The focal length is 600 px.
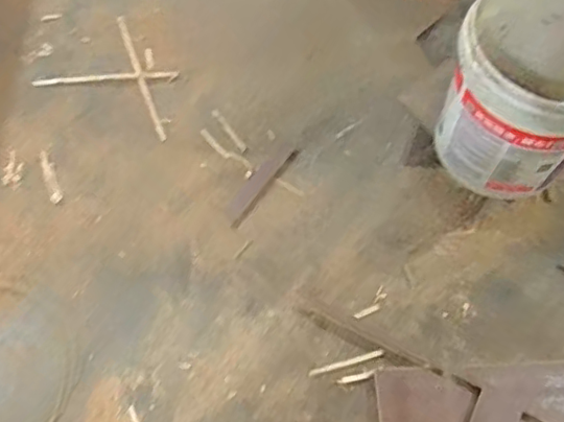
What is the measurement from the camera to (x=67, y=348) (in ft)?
4.15

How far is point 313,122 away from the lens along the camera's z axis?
5.135 feet

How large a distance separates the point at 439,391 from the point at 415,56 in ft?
3.12

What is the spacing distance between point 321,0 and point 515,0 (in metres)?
0.79

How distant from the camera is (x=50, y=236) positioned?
1.39 metres

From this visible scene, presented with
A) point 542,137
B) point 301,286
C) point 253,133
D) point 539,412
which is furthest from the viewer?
point 253,133

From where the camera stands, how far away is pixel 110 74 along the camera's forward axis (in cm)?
163.5

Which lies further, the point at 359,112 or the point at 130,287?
the point at 359,112

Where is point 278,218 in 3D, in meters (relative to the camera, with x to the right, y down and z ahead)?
(-0.009, 0.019, 1.419)

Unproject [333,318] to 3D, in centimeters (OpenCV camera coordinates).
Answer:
(11.2, 23.2, 129.4)

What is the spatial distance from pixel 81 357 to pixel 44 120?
0.65m

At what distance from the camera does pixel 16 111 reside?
5.166ft

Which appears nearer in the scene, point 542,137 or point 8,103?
point 542,137

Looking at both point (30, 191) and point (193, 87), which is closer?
point (30, 191)

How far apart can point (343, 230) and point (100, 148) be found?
25.25 inches

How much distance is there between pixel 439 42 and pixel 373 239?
2.136 feet

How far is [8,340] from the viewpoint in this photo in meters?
1.28

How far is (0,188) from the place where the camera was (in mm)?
1449

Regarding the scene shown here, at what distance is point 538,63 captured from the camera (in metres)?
1.21

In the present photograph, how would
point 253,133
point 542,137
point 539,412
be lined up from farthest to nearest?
point 253,133 → point 539,412 → point 542,137

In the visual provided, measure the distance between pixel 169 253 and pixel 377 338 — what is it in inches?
19.79

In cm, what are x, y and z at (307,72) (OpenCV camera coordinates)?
(7.2, -39.0, 168.1)

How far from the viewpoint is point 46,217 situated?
55.32 inches
